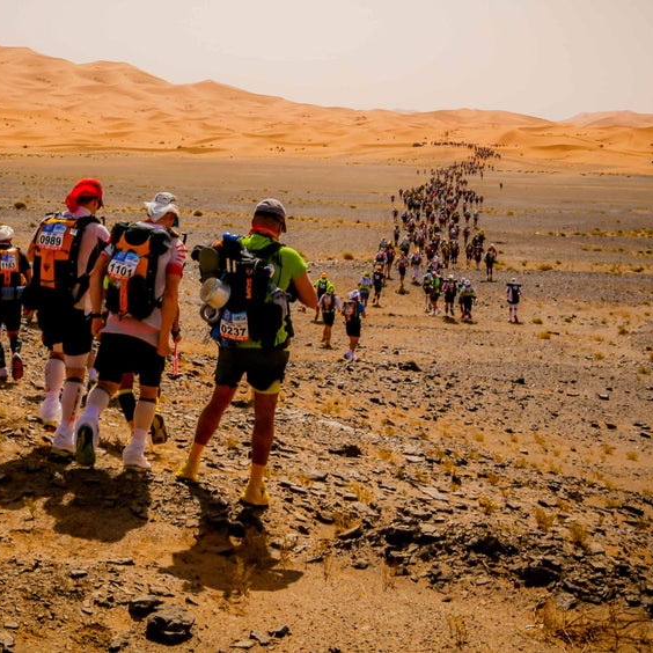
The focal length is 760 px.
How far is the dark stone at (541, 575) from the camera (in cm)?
500.8
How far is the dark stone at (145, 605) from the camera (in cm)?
421.5
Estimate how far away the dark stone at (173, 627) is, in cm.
404.3
